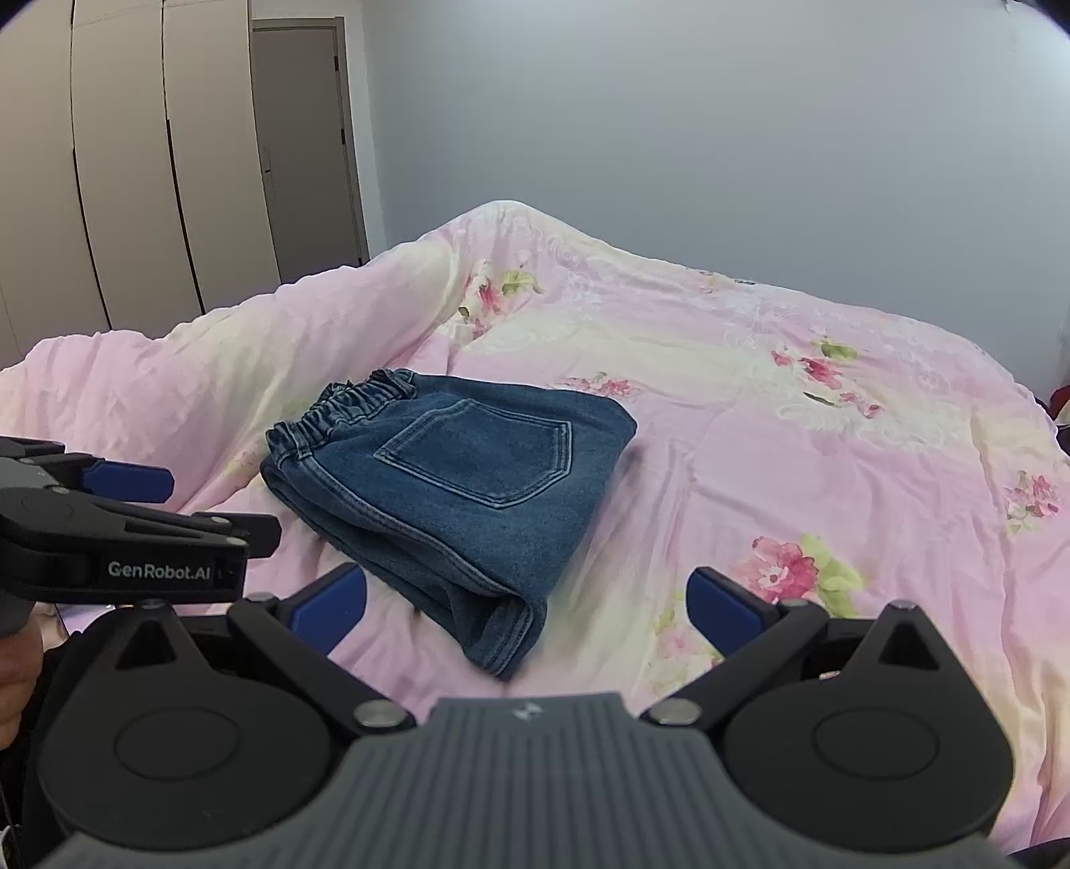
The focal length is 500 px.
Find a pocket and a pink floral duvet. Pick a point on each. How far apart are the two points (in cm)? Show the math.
Pocket: pixel (485, 454), depth ≈ 42.9 cm
Pink floral duvet: pixel (848, 460), depth ≈ 45.0 cm
Offset in the image plane ≈ 37.6 cm
Depth offset = 45.0 - 42.9 = 2.1 cm
Straight-line distance = sqrt(offset in the image plane^2 + depth offset^2) = sqrt(37.6^2 + 2.1^2) = 37.7 cm
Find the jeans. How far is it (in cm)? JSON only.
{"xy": [462, 490], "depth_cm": 38.6}
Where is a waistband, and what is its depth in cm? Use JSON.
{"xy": [343, 402], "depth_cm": 46.8}
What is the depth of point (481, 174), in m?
2.418
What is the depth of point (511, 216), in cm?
102.0
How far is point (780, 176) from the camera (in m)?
1.551
